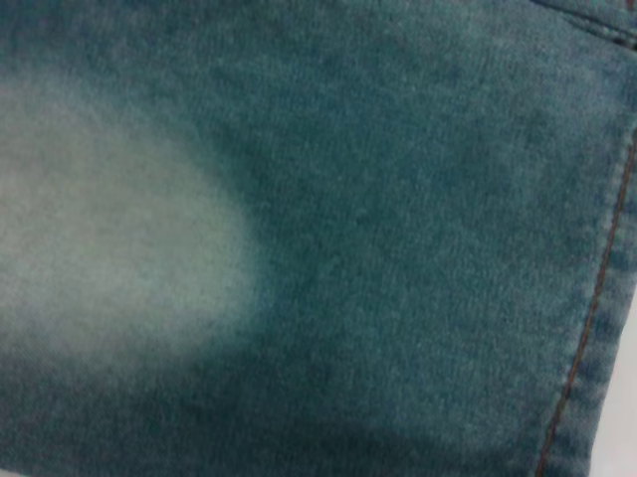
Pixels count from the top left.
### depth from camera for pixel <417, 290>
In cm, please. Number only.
20.8

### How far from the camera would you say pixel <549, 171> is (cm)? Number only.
21.6

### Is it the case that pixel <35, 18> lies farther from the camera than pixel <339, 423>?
Yes

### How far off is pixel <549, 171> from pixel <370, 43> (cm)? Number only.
8.0

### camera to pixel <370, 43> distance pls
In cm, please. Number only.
22.3

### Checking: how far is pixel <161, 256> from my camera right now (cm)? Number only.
21.1

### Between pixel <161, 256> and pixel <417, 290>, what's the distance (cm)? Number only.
9.0

